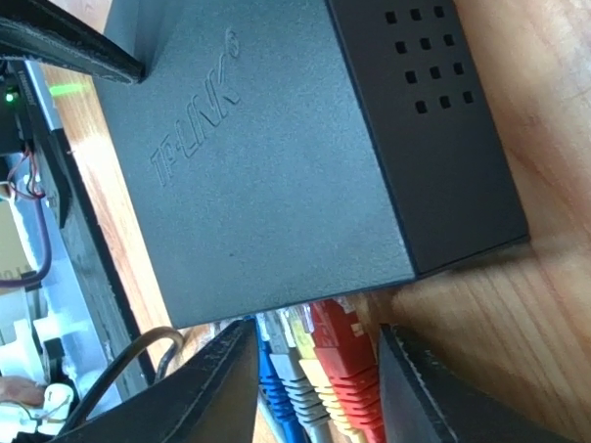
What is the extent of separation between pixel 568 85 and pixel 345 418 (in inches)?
3.80

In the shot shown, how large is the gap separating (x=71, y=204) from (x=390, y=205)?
466 millimetres

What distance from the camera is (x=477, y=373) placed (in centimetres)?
12.5

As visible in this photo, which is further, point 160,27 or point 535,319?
point 160,27

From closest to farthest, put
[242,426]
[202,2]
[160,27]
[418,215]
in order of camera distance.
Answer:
[418,215] → [242,426] → [202,2] → [160,27]

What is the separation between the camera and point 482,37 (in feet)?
0.34

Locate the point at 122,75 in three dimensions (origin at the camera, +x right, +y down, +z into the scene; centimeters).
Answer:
(-5.0, -4.2, 19.0)

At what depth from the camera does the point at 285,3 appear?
11.0 cm

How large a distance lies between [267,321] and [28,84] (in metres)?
0.45

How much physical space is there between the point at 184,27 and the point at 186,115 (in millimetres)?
23

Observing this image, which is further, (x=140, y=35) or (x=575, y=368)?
(x=140, y=35)

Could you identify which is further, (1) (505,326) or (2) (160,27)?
(2) (160,27)

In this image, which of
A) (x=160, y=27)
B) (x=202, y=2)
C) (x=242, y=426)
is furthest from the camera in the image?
(x=160, y=27)

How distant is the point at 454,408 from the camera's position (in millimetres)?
89

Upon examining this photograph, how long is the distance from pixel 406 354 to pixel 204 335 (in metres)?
0.19

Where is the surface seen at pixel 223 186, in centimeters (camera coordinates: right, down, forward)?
(-1.7, -0.8, 15.4)

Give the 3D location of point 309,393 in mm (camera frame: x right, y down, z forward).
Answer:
(4, 47, 168)

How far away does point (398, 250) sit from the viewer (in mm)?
97

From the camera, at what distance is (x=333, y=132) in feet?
0.35

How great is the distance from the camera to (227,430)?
102 millimetres

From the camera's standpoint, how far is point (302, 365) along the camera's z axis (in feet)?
0.53

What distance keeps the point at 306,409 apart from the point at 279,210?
0.07 meters

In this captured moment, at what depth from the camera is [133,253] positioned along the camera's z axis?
385 millimetres
